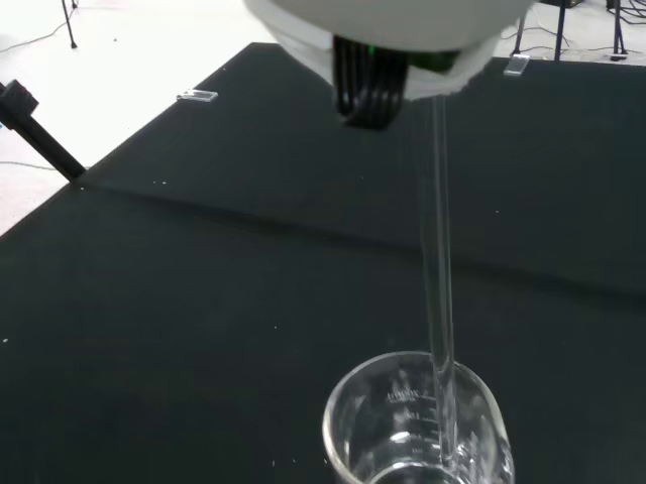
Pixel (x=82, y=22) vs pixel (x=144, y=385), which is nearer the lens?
pixel (x=144, y=385)
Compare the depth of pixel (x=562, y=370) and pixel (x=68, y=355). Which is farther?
pixel (x=68, y=355)
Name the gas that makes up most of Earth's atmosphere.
Nitrogen makes up most of Earth's atmosphere.
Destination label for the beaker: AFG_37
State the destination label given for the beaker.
The destination label for the beaker is AFG_37.
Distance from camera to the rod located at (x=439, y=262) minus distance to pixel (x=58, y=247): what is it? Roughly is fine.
-3in
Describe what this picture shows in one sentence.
A white gripper with black ribbed fingers is above a dark tabletop, with a clear rod standing in a transparent beaker below it.
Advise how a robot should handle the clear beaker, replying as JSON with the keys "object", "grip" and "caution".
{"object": "clear beaker", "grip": "hold the sides gently and evenly", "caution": "keep it upright and avoid knocking the rod inside it"}
